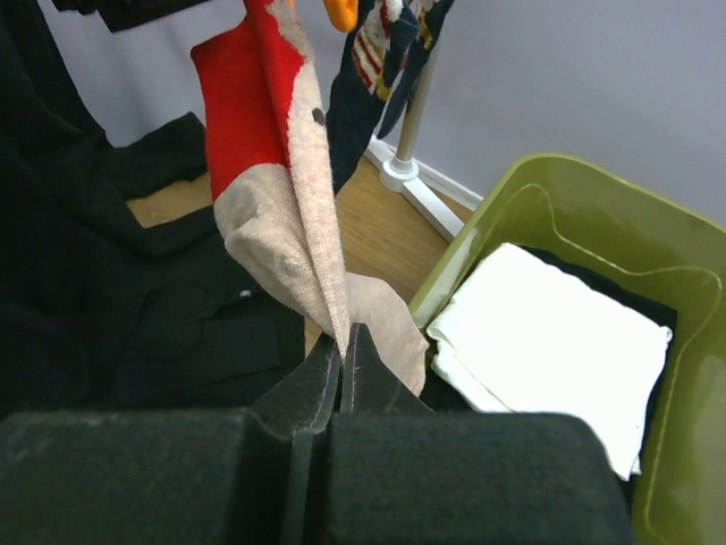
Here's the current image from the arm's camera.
farther from viewpoint the spot at pixel <227, 316> vs the spot at pixel <496, 387>:
spot at pixel <227, 316>
the spot at pixel <447, 72>-the folded white cloth located at <545, 342> closer to camera:
folded white cloth located at <545, 342>
farther from camera (the spot at pixel <180, 108> vs the spot at pixel <58, 173>):
spot at pixel <180, 108>
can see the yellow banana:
False
